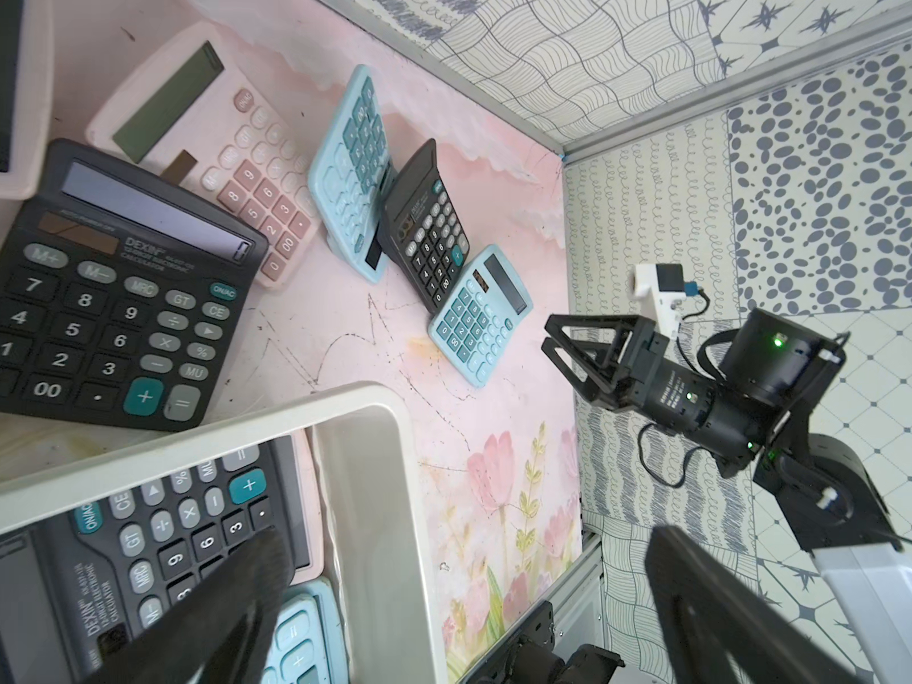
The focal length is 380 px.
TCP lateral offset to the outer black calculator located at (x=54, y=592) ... 8 in left
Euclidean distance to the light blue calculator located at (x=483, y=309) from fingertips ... 16 in
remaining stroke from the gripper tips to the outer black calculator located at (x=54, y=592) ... 2 in
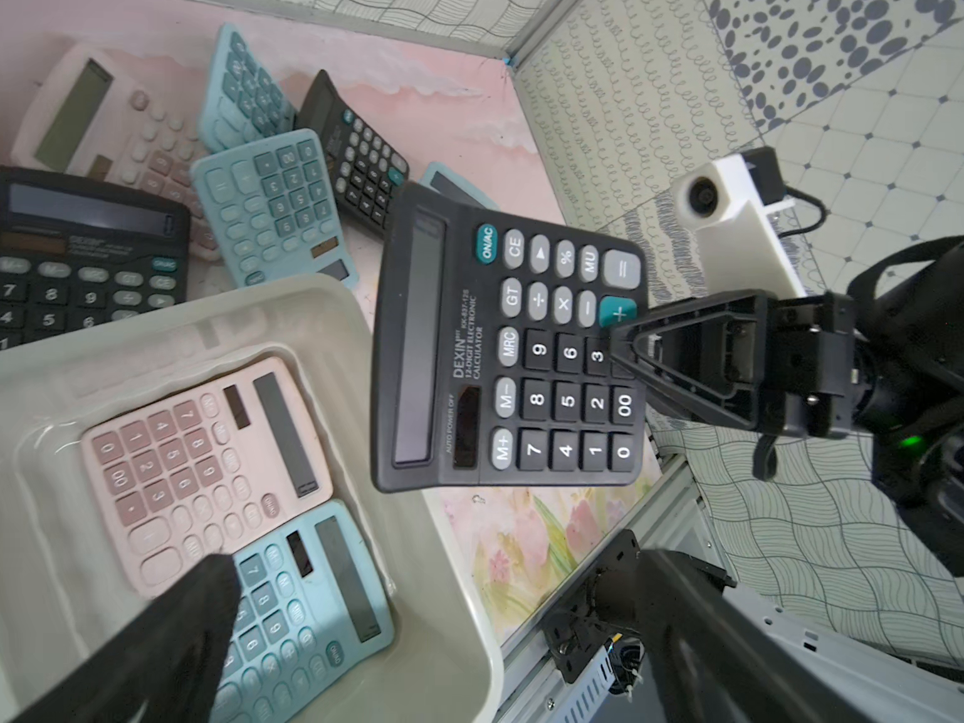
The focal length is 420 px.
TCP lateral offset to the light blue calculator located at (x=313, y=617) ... 4 in left
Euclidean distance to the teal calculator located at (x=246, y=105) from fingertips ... 16 in
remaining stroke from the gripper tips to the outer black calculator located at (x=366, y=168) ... 17 in
